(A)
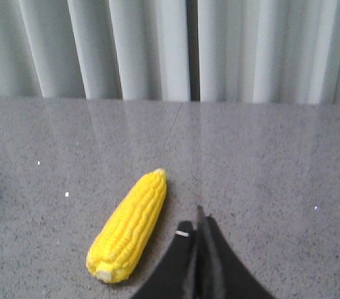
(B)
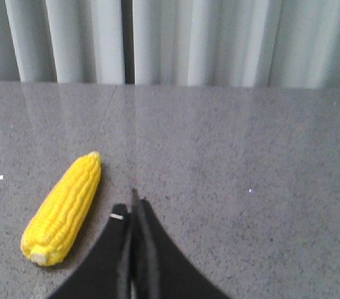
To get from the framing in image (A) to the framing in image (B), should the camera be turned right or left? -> right
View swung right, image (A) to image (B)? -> yes
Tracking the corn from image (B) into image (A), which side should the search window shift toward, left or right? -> right
